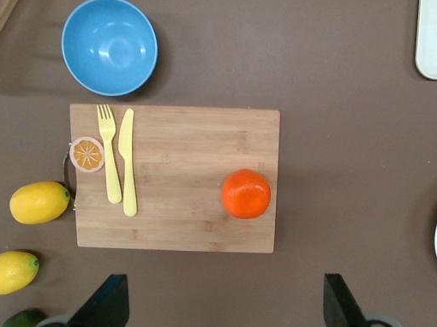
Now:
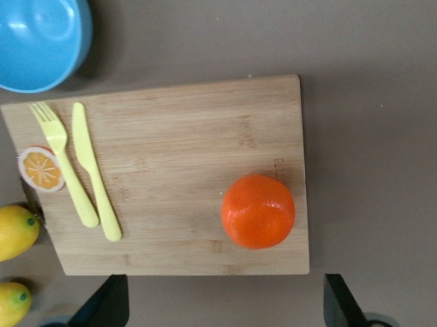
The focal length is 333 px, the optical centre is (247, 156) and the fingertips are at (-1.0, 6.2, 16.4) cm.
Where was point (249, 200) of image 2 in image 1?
[243, 181]
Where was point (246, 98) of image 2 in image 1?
[246, 119]
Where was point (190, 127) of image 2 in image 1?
[205, 135]
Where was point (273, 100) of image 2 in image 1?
[263, 123]
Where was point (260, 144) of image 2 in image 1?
[251, 151]
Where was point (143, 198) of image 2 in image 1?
[160, 183]
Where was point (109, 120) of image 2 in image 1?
[149, 123]
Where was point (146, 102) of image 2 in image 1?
[178, 114]
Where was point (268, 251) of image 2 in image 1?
[245, 233]
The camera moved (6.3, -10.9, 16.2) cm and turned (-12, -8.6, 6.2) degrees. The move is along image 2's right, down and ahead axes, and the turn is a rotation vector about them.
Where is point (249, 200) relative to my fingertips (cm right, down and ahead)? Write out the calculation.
Same point in image 1: (243, 181)
Lens distortion: small
Corrected for the turn = (243, 181) rotated by (12, 8.6, -6.2) degrees = (292, 108)
Disparity in y = 108 - 200 = -92 px
Pixels from centre = 108 - 156 = -48 px
Depth = (focal length * move down - pixels from centre * move ahead) / disparity = (333 * (-10.9) - (-48) * 16.2) / (-92) = (-3629.7 - (-777.6)) / (-92) = -2852.1 / (-92) = 31.0 cm
Right of the camera = (x - centre x) * depth / focal length = (249 - 247) * 31.0 / 333 = 0.2 cm
Down from the camera = (y - centre y) * depth / focal length = (200 - 156) * 31.0 / 333 = 4.1 cm
Offset = (right, down, depth) - fingertips = (0.2, 4.1, 31.0) - (-1.0, 6.2, 16.4) = (1.2, -2.1, 14.6) cm
Between the fingers? no
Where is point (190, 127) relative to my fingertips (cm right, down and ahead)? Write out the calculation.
Same point in image 1: (205, 135)
Lens distortion: small
Corrected for the turn = (205, 135) rotated by (12, 8.6, -6.2) degrees = (249, 66)
Disparity in y = 66 - 127 = -61 px
Pixels from centre = 66 - 156 = -90 px
Depth = (focal length * move down - pixels from centre * move ahead) / disparity = (333 * (-10.9) - (-90) * 16.2) / (-61) = (-3629.7 - (-1458)) / (-61) = -2171.7 / (-61) = 35.6 cm
Right of the camera = (x - centre x) * depth / focal length = (190 - 247) * 35.6 / 333 = -6.1 cm
Down from the camera = (y - centre y) * depth / focal length = (127 - 156) * 35.6 / 333 = -3.1 cm
Offset = (right, down, depth) - fingertips = (-6.1, -3.1, 35.6) - (-1.0, 6.2, 16.4) = (-5.1, -9.3, 19.2) cm
Between the fingers? no
